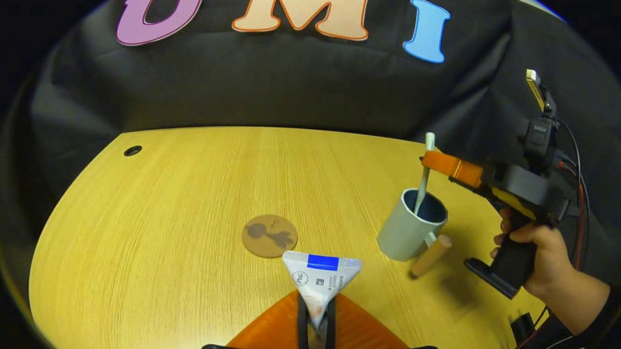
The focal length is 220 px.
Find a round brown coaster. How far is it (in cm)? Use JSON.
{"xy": [269, 232], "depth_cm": 32.5}
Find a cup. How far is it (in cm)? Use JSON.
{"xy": [409, 229], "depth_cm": 27.6}
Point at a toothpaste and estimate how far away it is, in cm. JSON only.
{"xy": [323, 273], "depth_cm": 13.4}
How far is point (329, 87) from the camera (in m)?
0.538
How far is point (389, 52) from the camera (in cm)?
46.6
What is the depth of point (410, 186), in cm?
49.9
